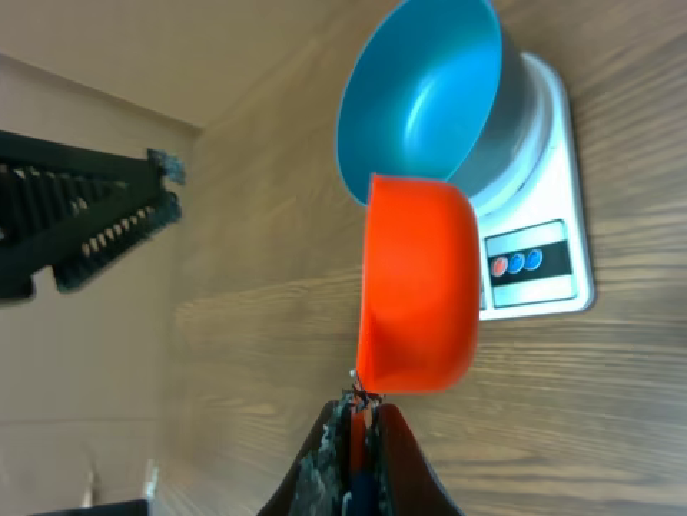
**Question:** Please identify which of the surface at 357,245 and the surface at 281,202 is nearest the camera.
**Answer:** surface at 357,245

**Question:** distance from camera to the surface at 49,53? Answer in m.
**Answer:** 0.785

**Question:** Which is closer to the camera if you compare the surface at 10,32 and the surface at 85,357?
**Answer:** surface at 10,32

**Question:** Find the distance between the surface at 251,447 and the camera. Answer in m.
**Answer:** 0.639

**Question:** How far into the scene is the surface at 185,463, counting from the camera? Answer in m.
**Answer:** 0.808

